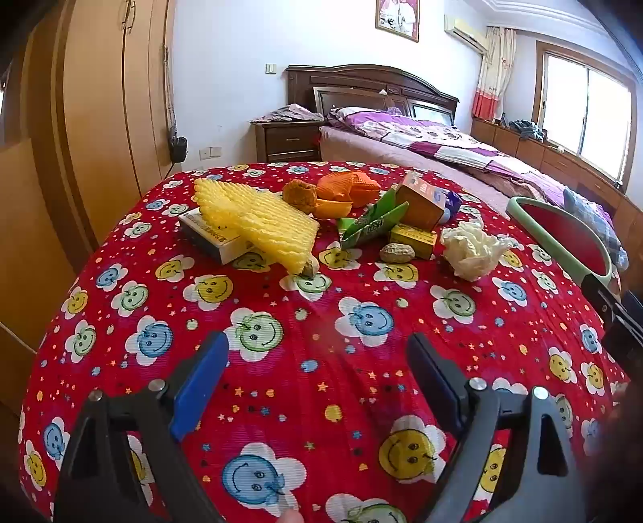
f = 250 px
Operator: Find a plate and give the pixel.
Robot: The camera can't see the plate from here.
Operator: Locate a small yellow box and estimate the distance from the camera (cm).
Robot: (414, 239), 20 centimeters
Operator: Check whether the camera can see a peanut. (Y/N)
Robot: Y
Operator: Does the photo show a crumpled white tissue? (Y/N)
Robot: Y
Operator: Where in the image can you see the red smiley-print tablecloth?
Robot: (322, 362)
